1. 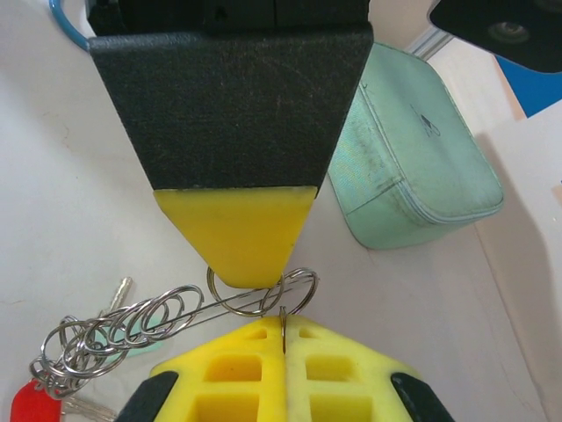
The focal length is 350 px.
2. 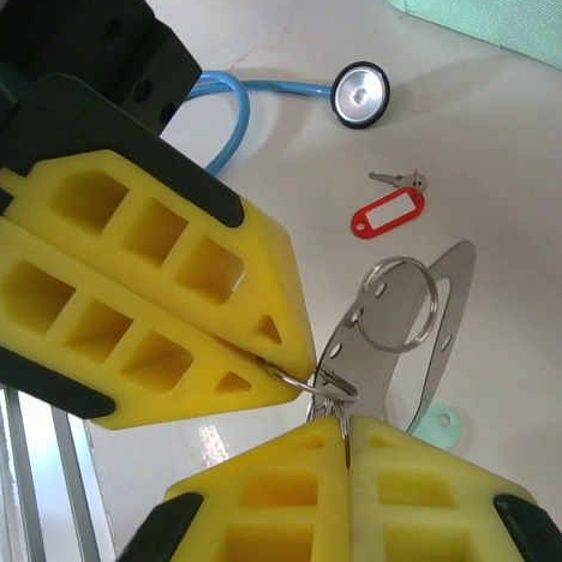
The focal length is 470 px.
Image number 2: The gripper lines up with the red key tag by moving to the right.
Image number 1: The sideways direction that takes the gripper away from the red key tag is right.
